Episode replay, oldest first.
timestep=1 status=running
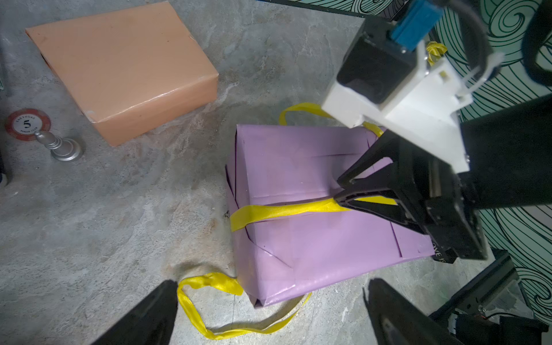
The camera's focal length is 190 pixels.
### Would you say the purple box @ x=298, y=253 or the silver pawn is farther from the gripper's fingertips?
The silver pawn.

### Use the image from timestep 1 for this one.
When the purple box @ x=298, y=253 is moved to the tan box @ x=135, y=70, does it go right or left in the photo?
Left.

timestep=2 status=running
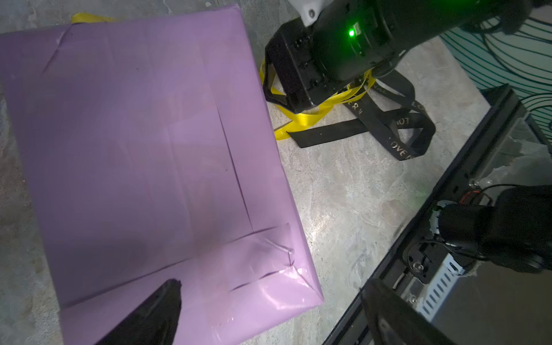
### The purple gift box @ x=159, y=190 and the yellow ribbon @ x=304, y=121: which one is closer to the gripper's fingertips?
The purple gift box.

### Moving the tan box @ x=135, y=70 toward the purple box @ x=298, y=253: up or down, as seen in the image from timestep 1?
Down.

